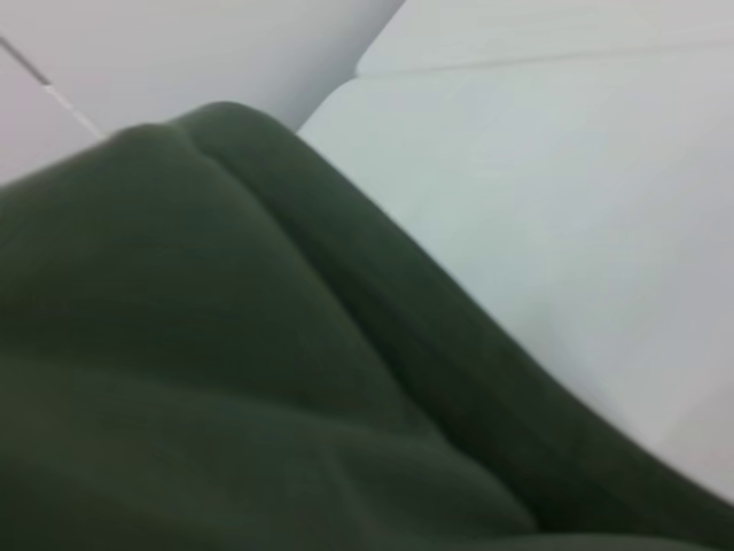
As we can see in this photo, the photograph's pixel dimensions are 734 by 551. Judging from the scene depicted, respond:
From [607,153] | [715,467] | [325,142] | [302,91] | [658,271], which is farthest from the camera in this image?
[302,91]

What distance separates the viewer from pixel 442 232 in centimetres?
44.7

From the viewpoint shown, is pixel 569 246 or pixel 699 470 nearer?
pixel 699 470

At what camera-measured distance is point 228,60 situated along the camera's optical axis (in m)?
0.704

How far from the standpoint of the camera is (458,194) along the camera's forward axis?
1.523ft

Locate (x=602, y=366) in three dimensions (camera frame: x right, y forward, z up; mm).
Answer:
(101, 310, -39)

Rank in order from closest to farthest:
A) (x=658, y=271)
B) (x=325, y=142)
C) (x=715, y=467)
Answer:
(x=715, y=467) < (x=658, y=271) < (x=325, y=142)

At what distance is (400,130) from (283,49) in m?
0.229

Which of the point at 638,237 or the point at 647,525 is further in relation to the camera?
the point at 638,237

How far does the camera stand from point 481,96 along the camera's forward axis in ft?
1.738

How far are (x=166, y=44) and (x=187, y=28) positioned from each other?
0.026 m

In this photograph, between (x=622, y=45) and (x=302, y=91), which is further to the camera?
(x=302, y=91)

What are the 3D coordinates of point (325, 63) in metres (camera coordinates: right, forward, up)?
(-0.053, 0.762, 0.235)

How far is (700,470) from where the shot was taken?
257 millimetres

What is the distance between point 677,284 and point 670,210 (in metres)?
0.048

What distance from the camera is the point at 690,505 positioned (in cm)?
25.0

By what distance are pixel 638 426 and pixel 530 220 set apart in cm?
15.3

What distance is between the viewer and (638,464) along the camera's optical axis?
271 mm

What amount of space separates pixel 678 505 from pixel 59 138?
59.0 centimetres

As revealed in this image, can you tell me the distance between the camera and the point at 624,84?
434 millimetres

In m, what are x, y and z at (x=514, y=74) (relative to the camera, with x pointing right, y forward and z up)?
(0.105, 0.522, 0.153)

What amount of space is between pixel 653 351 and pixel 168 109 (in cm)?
53.7

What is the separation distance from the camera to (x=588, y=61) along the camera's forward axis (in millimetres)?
474
